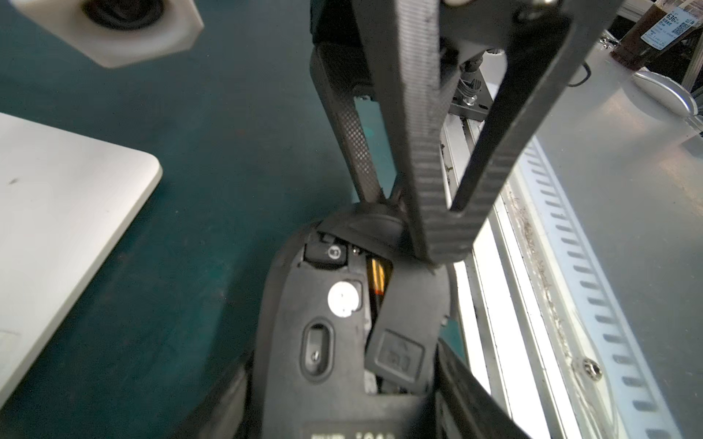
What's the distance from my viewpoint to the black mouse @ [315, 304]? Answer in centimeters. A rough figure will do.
7 cm

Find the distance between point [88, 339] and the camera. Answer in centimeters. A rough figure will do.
10 cm

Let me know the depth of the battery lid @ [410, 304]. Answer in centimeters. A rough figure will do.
8 cm

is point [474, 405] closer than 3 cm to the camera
no

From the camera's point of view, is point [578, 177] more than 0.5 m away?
no

